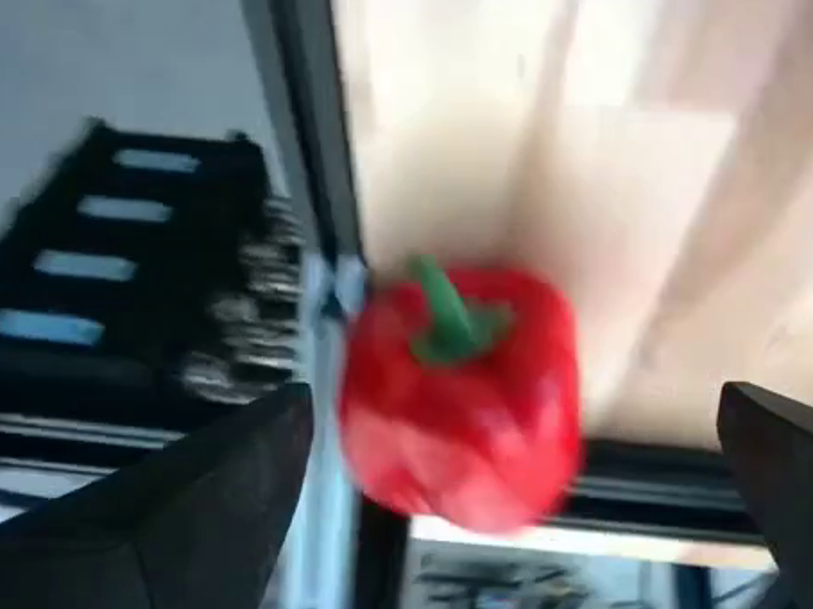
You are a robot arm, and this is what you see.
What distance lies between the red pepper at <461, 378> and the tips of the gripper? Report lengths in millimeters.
42

